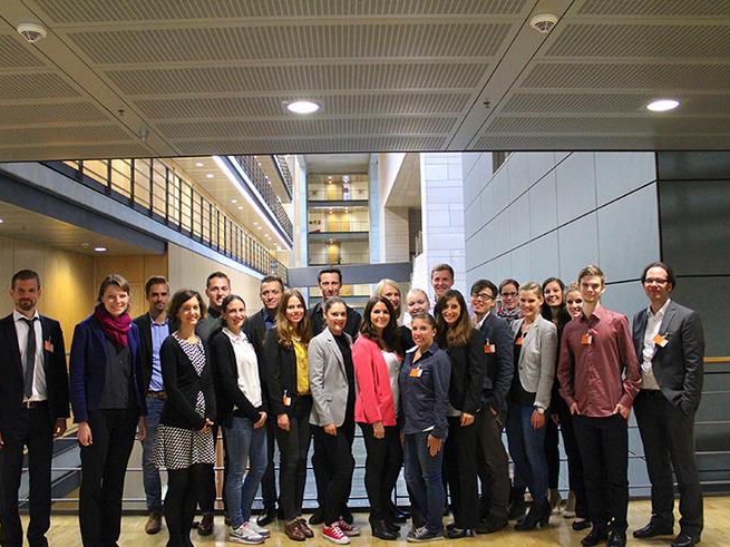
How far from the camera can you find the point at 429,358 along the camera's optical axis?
4.07 metres

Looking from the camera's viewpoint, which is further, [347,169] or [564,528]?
[347,169]

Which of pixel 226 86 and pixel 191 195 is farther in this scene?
pixel 191 195

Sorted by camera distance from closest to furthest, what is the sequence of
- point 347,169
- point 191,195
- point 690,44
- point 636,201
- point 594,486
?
point 690,44 < point 594,486 < point 636,201 < point 191,195 < point 347,169

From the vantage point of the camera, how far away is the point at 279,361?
4189 mm

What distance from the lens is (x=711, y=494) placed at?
198 inches

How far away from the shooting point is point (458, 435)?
4.18m

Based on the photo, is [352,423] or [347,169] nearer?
[352,423]

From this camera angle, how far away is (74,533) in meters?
4.30

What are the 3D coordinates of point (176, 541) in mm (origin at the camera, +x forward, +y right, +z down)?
(3737, -1258, 1794)

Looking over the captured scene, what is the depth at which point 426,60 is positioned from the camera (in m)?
3.10

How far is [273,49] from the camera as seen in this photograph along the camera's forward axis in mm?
2904

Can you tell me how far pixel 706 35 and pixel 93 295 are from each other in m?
13.6

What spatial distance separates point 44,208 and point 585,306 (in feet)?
24.4

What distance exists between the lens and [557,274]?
324 inches

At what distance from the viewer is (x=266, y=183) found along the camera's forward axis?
25635mm

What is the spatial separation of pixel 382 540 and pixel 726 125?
3.97m

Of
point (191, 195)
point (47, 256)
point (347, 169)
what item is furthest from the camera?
point (347, 169)

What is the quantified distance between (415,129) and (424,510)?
2.82m

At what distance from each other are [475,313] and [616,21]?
244 centimetres

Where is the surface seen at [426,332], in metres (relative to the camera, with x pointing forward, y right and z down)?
(4.03, 0.44, 0.42)

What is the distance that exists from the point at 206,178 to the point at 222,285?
1344 cm

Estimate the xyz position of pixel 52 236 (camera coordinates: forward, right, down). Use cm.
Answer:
(1012, -567, -67)
